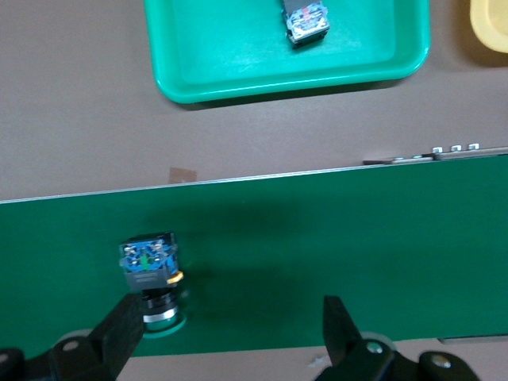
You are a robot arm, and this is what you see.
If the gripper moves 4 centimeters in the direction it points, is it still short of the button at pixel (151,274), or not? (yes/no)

Yes

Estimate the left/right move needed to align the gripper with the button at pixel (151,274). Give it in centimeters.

6.7 centimeters left

